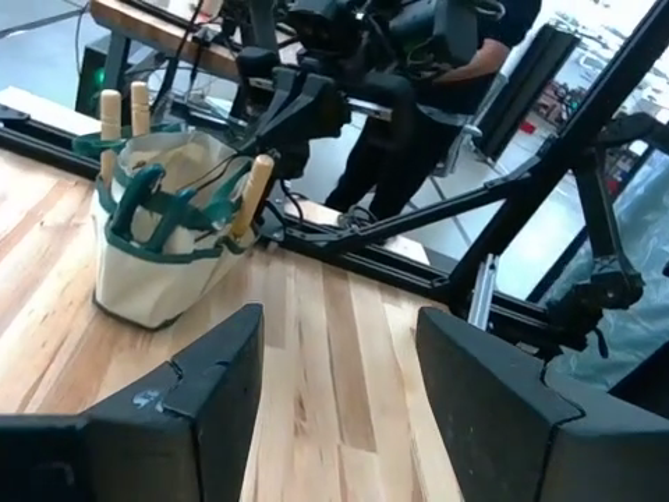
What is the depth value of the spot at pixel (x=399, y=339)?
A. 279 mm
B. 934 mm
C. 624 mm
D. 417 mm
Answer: C
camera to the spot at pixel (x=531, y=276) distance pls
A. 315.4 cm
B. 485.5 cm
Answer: A
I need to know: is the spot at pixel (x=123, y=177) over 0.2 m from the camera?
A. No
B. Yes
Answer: B
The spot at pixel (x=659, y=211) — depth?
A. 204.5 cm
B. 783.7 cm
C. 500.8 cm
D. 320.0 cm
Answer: A
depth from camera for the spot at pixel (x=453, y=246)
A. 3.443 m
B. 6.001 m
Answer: A
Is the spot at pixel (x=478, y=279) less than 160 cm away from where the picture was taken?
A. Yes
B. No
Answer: A
